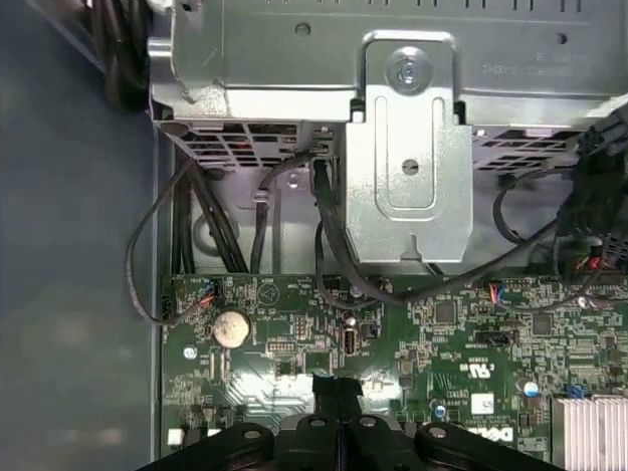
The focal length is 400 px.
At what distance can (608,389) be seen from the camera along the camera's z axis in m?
0.234

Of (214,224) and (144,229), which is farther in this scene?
(214,224)

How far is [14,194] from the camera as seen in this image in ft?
0.370

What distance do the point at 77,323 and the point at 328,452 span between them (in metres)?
0.107

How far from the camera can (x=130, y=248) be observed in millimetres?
186

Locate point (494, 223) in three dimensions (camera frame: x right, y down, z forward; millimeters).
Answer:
(113, -8, 249)

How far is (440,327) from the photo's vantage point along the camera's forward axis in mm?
232

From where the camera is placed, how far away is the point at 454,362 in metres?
0.231

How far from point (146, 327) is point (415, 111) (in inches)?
6.69

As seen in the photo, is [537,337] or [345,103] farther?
[537,337]

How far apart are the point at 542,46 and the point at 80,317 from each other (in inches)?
8.07

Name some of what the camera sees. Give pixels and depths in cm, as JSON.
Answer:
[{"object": "round silver coin battery", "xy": [229, 328], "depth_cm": 22.0}]

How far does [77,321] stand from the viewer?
14.4 cm

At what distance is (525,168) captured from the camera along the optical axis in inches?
9.21

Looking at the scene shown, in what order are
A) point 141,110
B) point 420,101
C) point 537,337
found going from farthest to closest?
point 537,337, point 141,110, point 420,101

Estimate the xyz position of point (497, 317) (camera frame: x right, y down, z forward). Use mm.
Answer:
(109, 49, 234)

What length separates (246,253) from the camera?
0.801 feet

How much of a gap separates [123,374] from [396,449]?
0.143 meters
